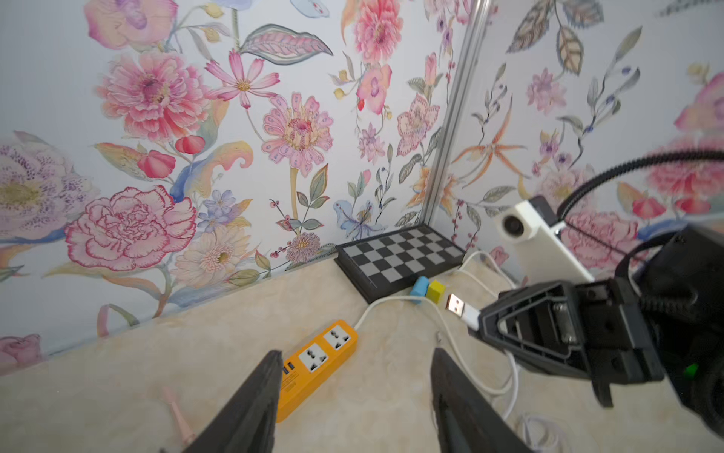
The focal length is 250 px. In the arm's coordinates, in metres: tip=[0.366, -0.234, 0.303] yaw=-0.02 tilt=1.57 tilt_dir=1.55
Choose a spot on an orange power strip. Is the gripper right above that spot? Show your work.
Orange power strip: at (314, 364)
Where the gripper would land: below the image
Offset right in the image ~ -0.042 m
Offset up in the image ~ 0.178 m
Image right, in the arm's axes = (cos(yaw), sin(yaw)) = (cos(-0.02), sin(-0.02)) = (1.000, -0.020)
Image up, in the arm's axes = (-sin(yaw), cos(yaw)) = (0.020, 1.000)
Move = offset right * image right + offset up * image up = -0.042 * (1.000, -0.020) + 0.178 * (0.020, 1.000) = (-0.038, 0.179) m
Goal = tip + move = (0.366, -0.234) + (-0.038, 0.179) = (0.328, -0.055) m
Length of the move = sqrt((-0.038)**2 + 0.179**2) = 0.183 m
Lined up (within 0.02 m)? 0.183 >= 0.02, so no
